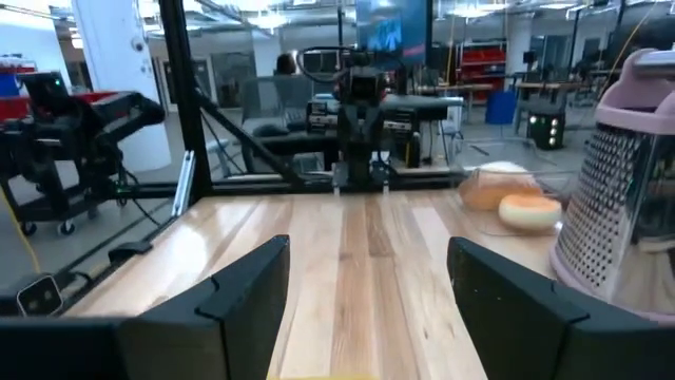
Laterally, the metal grater at 613,258 lies away from the gripper tips by 258 millimetres right.
The distance from the camera to the metal grater at 613,258 is 331 millimetres.
The gripper-frame vertical offset from the gripper line to the metal grater at 613,258 comes out to 121 millimetres down.
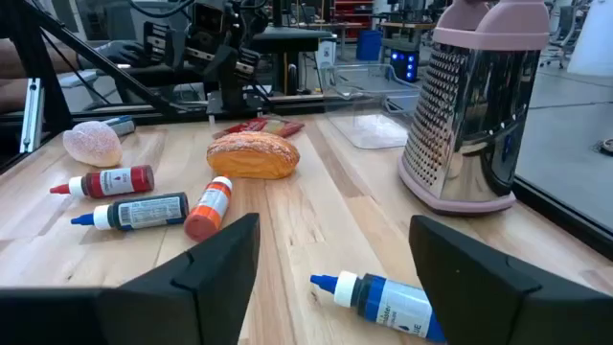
Laterally, the small blue-capped bottle at 390,303 lies away from the gripper tips by 52 millimetres right.
The distance from the camera to the small blue-capped bottle at 390,303 is 234 millimetres.
The gripper-frame vertical offset from the gripper line to the blue cap at 324,281 comes out to 120 millimetres down.
